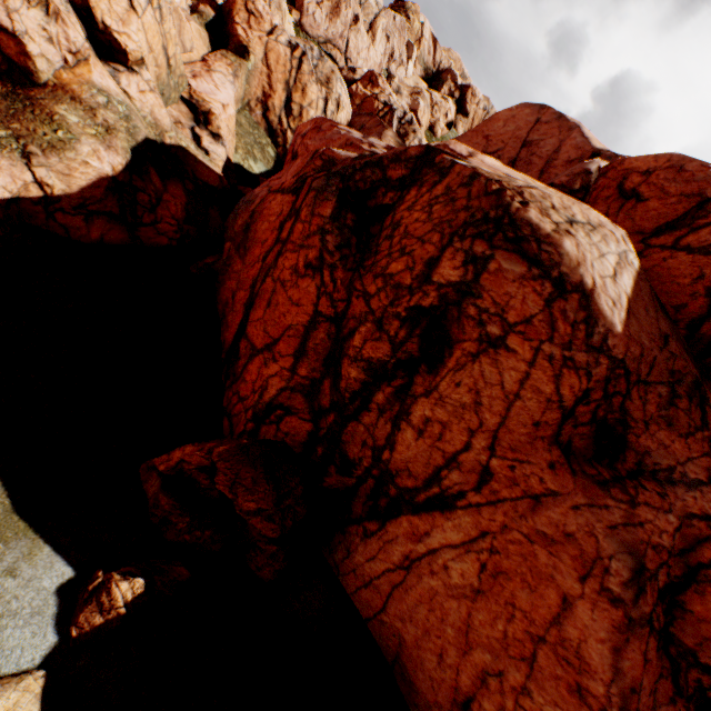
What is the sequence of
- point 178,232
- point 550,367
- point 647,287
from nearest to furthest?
point 550,367 → point 647,287 → point 178,232

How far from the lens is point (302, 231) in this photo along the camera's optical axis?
11.6m

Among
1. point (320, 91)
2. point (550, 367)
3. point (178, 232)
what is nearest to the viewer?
point (550, 367)

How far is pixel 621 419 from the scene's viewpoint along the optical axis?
938cm

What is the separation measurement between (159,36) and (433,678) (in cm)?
2806

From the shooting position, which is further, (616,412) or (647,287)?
(647,287)

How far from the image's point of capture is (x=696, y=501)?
29.3 feet

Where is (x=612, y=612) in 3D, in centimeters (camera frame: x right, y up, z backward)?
(602, -602, -833)

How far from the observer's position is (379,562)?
10625mm

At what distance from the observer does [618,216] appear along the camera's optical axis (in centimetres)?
1647

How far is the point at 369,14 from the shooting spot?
41.8 metres

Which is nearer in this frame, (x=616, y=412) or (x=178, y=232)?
(x=616, y=412)

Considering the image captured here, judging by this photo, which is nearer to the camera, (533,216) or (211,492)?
(533,216)

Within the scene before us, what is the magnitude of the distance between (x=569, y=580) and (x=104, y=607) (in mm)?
10562

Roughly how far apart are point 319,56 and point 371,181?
26999mm

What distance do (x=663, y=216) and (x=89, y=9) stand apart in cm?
2498

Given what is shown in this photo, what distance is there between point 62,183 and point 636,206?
23861 millimetres

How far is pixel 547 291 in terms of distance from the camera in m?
8.91

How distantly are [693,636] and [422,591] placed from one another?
251 inches

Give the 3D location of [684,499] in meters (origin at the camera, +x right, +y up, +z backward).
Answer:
(8.35, -3.65, -9.01)

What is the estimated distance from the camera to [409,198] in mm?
11117

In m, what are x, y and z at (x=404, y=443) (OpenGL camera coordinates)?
(1.42, -2.54, -10.22)

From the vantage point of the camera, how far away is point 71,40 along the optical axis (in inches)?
553
